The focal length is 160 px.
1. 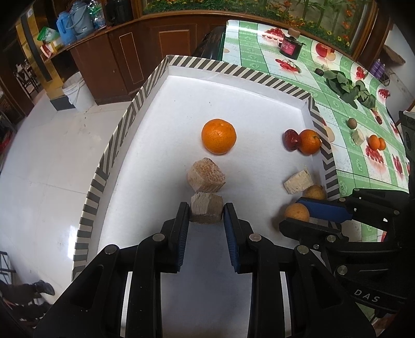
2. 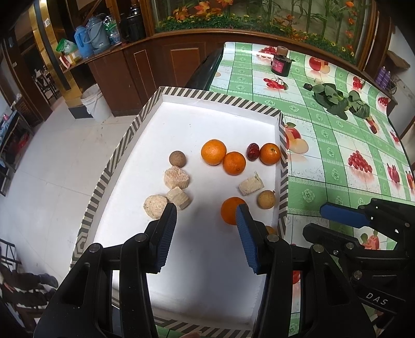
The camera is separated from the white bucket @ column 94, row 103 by 1251 mm.
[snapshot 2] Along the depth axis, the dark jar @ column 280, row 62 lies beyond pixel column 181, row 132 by 94 mm.
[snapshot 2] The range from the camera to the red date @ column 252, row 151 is 218 mm.
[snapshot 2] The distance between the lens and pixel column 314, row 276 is 46 mm.
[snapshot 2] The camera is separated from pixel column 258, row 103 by 245 mm.
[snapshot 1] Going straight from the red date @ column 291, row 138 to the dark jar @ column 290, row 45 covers 345 mm.
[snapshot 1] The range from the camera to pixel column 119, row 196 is 132 mm.
